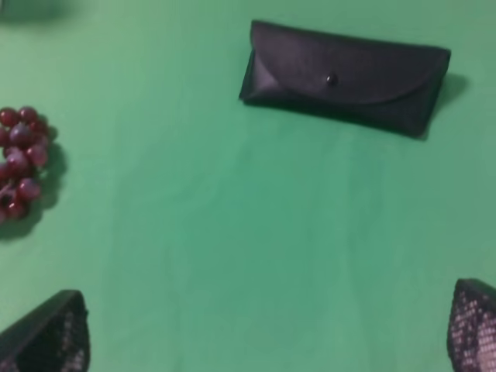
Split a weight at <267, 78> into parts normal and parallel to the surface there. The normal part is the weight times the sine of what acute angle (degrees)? 55
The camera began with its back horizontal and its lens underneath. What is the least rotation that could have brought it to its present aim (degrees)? 28
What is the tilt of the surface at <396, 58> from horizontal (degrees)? 15
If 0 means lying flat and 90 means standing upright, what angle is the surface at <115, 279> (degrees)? 0
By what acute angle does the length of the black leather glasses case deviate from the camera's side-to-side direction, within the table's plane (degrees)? 18
